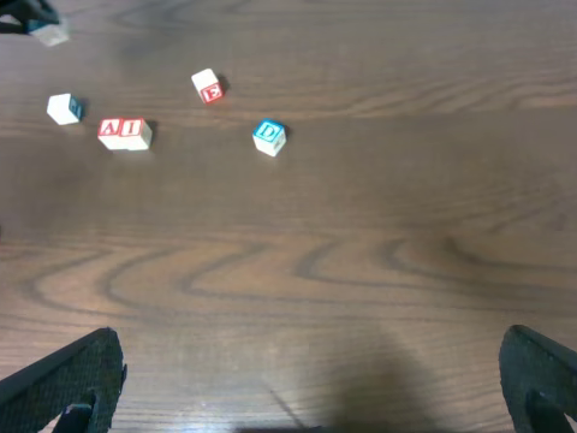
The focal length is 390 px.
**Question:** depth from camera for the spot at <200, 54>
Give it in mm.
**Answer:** 610 millimeters.

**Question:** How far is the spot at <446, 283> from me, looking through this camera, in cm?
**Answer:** 41.9 centimeters.

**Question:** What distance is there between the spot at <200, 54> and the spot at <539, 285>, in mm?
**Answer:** 560 millimeters.

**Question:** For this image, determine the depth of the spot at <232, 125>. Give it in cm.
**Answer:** 54.4 centimeters.

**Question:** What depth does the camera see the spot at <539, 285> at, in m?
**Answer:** 0.405 meters.

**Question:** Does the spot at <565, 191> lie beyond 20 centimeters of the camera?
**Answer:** Yes.

